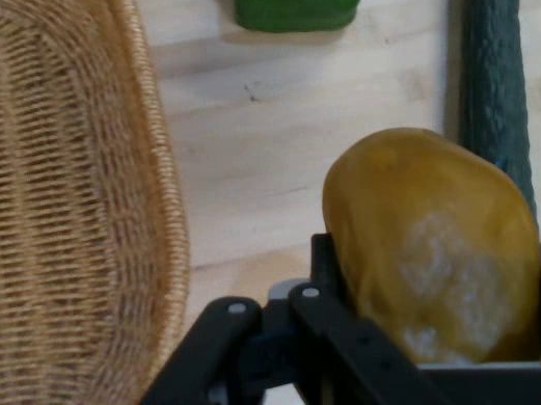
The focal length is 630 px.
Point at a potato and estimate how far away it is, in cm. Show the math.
Position in the image: (432, 245)
Opposite edges: (334, 249), (539, 241)
Size in the image = sqrt((539 - 334)^2 + (249 - 241)^2) = 205 px
Physical size: about 5.0 cm
Distance from the camera = focal length * physical size / size in the image = 630 * 5.0 / 205 = 15.4 cm
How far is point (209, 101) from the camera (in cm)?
39.3
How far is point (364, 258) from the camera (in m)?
0.150
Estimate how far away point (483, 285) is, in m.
0.142
